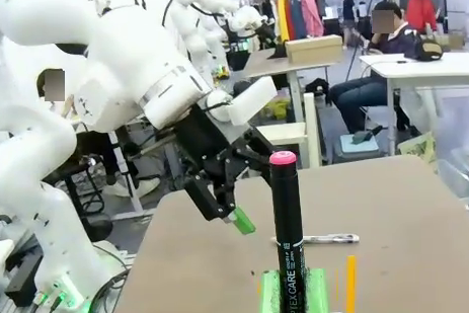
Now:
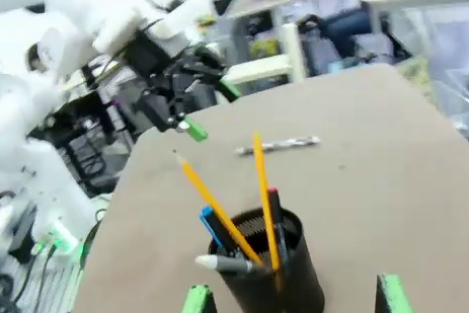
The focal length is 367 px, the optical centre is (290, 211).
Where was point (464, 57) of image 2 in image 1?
[467, 134]
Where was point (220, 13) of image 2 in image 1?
[235, 69]
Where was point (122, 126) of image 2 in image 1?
[126, 169]
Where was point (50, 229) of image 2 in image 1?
[56, 281]
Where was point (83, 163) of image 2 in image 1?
[81, 199]
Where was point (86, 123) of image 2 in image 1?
[91, 160]
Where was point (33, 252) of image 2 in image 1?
[36, 301]
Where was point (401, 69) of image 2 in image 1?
[410, 147]
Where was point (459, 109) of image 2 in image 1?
[464, 191]
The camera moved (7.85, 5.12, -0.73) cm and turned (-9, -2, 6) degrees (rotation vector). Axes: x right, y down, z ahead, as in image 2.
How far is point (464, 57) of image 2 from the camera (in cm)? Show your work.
Match in image 1: (467, 134)
Lens distortion: too large to triangulate
Depth by eye ≈ 276.0 cm
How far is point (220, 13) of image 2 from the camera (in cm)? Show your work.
Match in image 1: (235, 69)
Lens distortion: too large to triangulate
Depth by eye ≈ 254.4 cm
